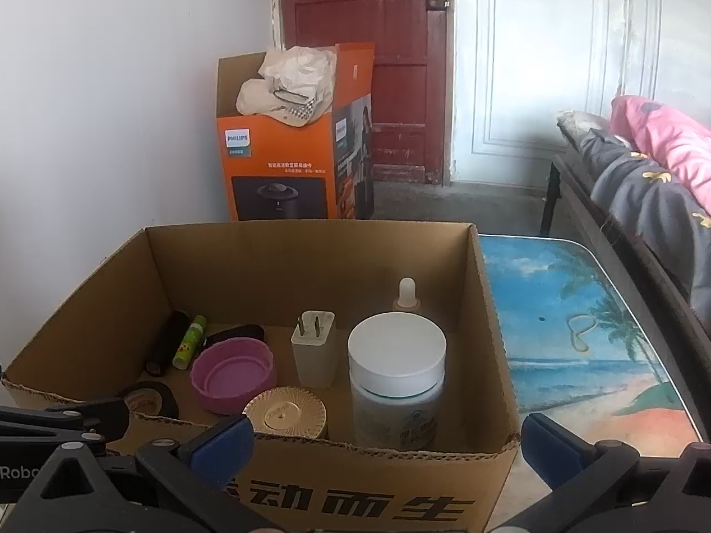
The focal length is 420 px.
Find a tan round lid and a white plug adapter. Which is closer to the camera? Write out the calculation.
Tan round lid: at (284, 412), depth ≈ 24.9 cm
White plug adapter: at (314, 348), depth ≈ 29.9 cm
Depths: 24.9 < 29.9
Closer to the camera: tan round lid
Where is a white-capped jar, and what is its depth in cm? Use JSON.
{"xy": [396, 379], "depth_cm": 19.4}
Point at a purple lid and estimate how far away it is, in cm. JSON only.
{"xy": [232, 370], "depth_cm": 32.8}
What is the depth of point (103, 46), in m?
0.682
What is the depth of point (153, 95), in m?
0.935
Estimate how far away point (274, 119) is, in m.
1.118
